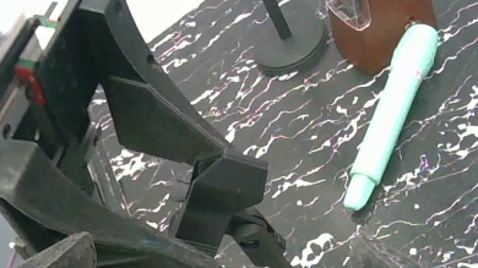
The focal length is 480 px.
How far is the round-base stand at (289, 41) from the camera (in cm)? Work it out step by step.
Physical size ≈ 10.9 cm
Endpoints: (257, 64), (321, 20)
Apparent size = √((321 − 257)² + (64 − 20)²) = 78 px
Distance = focal length × physical size / apparent size = 480 × 10.9 / 78 = 67.1 cm
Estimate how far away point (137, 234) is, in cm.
20.8
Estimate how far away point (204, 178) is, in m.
0.228
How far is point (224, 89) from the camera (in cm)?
70.8
